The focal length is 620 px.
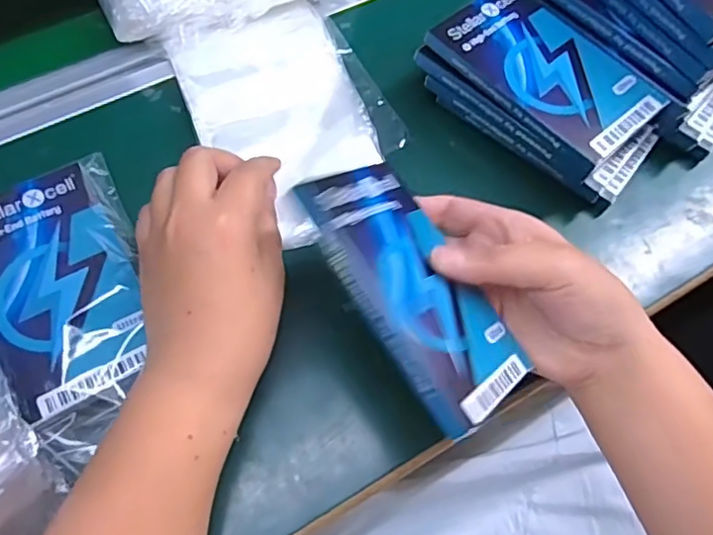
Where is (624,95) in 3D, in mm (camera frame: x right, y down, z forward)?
(163, -106, 380)

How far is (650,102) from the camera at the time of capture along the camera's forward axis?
14.93 inches

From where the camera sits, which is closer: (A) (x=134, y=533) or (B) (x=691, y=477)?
(A) (x=134, y=533)

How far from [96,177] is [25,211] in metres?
0.044

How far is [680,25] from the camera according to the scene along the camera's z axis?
35.7 cm

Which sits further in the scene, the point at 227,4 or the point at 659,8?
the point at 227,4

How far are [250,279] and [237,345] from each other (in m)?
0.031

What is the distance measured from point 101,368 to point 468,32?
0.294 m

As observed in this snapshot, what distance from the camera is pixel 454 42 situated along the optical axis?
0.383m

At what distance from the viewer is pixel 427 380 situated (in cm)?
27.2

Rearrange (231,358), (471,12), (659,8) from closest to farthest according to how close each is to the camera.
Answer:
1. (231,358)
2. (659,8)
3. (471,12)

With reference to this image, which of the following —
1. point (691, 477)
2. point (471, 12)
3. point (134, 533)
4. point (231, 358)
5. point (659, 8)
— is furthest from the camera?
point (471, 12)

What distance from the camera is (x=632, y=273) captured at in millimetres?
394

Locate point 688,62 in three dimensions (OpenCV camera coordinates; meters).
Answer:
(0.194, -0.121, 0.366)

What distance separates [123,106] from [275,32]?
0.389 ft

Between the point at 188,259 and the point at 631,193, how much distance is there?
29.9 cm

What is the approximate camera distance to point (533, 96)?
371 mm

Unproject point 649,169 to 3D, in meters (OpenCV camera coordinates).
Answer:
(0.202, -0.068, 0.435)

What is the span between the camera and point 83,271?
33.2 centimetres

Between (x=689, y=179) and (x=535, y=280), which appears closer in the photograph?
(x=535, y=280)

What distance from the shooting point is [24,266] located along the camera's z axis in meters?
0.326

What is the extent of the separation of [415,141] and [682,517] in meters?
0.261

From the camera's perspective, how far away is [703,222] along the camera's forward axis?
1.350 ft
